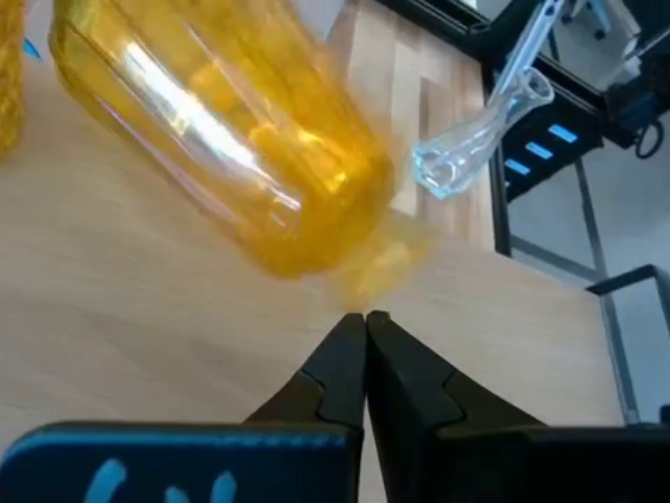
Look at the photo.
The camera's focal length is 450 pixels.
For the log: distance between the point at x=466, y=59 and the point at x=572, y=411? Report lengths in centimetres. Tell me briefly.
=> 50.7 cm or so.
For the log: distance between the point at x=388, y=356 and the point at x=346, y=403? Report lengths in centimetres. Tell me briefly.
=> 1.9 cm or so.
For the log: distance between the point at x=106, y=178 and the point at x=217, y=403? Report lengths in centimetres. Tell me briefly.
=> 7.8 cm or so.
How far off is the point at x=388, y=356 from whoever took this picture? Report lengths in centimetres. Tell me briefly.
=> About 8.0 cm.
